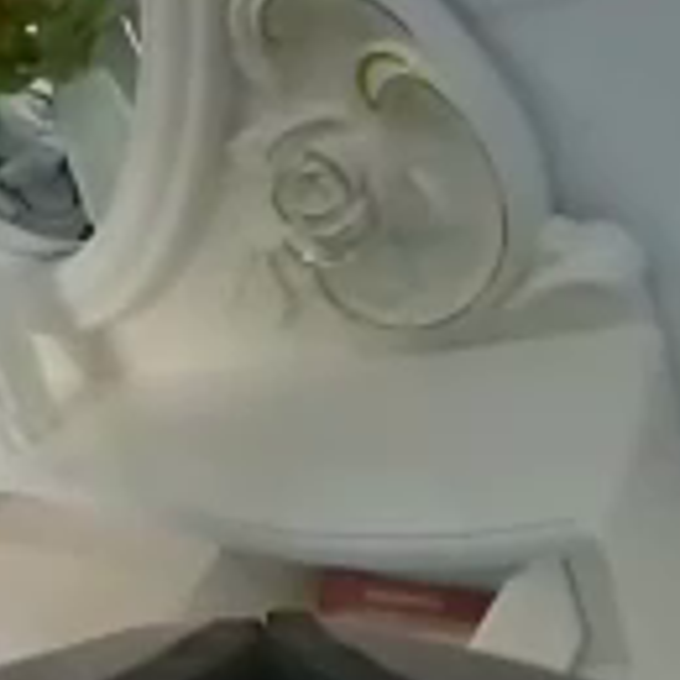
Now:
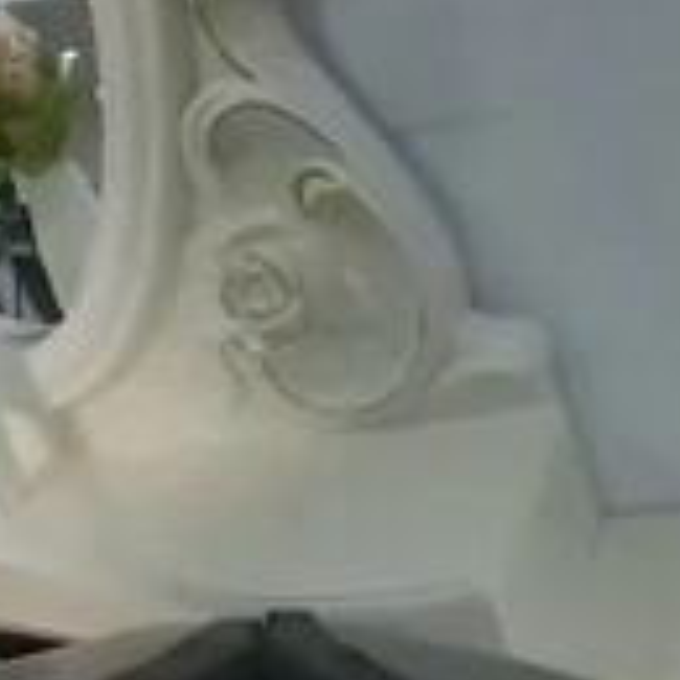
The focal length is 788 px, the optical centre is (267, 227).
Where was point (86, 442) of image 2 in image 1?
[123, 364]
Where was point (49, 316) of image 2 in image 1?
[80, 228]
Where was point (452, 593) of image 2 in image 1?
[543, 532]
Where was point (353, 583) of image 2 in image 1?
[423, 521]
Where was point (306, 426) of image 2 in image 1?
[368, 345]
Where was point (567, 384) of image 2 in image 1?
[660, 299]
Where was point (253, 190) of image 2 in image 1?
[310, 79]
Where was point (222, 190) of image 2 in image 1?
[274, 80]
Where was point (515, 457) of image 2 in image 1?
[608, 380]
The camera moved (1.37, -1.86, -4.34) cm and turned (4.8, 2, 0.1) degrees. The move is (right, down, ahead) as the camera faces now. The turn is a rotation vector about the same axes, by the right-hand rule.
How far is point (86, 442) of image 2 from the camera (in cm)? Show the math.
In image 1: (123, 364)
Lens distortion: small
With the camera's turn undone = (123, 364) rotated by (-4.8, -2, -0.1) degrees = (92, 435)
Shift in y = 435 - 442 = -7 px, too small to triangulate
Estimated depth ≈ 56.3 cm
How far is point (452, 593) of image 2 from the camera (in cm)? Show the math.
In image 1: (543, 532)
Lens distortion: too large to triangulate
Estimated depth ≈ 27.3 cm
